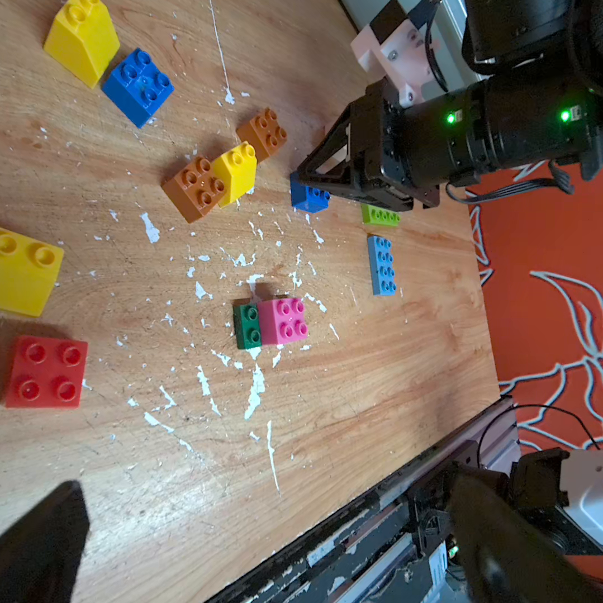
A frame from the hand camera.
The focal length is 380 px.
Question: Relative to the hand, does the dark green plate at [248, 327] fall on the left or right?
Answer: left

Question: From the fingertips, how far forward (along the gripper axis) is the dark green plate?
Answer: 0.178 meters

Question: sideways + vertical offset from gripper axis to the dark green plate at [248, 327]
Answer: 0.013 meters left, 0.068 meters down

